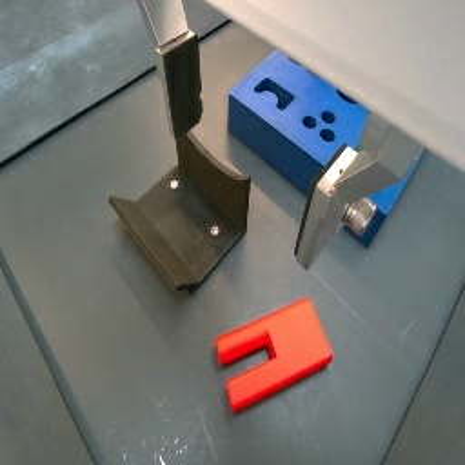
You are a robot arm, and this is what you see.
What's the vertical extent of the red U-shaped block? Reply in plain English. As it sits, the red U-shaped block is 2 cm tall.
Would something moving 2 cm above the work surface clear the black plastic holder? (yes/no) No
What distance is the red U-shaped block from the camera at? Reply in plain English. The camera's distance to the red U-shaped block comes out to 27 cm.
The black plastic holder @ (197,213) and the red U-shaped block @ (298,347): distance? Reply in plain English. A straight line from the black plastic holder @ (197,213) to the red U-shaped block @ (298,347) would be 17 cm long.
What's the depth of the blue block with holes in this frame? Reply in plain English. In this image, the depth of the blue block with holes is roughly 36 cm.
